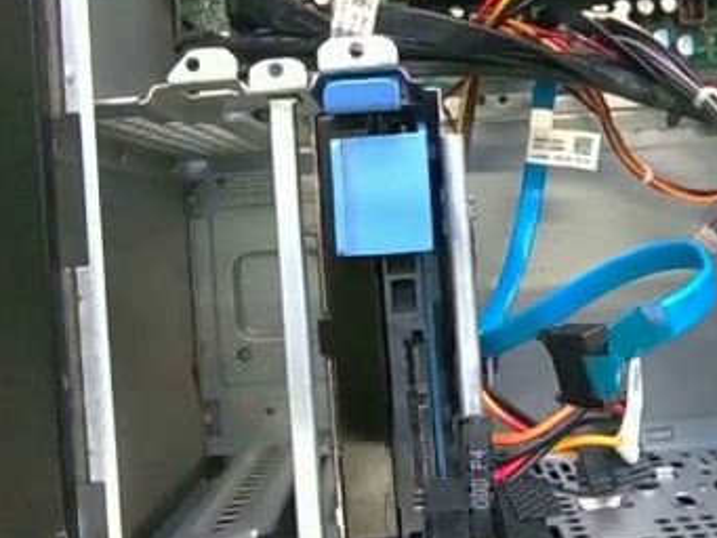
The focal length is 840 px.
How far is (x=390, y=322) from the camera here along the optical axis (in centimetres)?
19.0

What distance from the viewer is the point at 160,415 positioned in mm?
279

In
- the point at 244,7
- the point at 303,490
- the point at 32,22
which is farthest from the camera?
the point at 244,7

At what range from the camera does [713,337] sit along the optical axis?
334 millimetres

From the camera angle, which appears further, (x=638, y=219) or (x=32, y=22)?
(x=638, y=219)

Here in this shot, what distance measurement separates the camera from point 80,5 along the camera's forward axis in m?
0.17

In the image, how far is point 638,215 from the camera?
33.2cm

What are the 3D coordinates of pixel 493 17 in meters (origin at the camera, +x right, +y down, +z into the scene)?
(0.042, -0.079, 0.256)

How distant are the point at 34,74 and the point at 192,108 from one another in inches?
1.86

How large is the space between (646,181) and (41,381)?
228 millimetres

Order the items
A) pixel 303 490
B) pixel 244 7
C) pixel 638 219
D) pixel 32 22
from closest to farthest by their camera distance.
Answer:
pixel 32 22, pixel 303 490, pixel 244 7, pixel 638 219

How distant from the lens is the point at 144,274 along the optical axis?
280mm

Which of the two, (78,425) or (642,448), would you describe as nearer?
(78,425)

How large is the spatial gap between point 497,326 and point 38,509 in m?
0.13

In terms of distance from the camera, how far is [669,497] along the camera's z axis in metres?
0.28

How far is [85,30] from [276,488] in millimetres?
155

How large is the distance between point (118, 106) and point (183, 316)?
14.9cm

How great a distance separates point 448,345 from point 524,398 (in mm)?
157

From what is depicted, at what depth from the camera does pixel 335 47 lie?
18.1 centimetres

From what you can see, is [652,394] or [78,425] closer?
[78,425]

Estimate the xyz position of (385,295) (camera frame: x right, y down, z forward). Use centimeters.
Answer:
(0.6, 0.6, 19.0)

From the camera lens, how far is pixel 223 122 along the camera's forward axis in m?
0.24

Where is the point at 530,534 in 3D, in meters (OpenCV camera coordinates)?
(0.028, 0.043, 0.137)
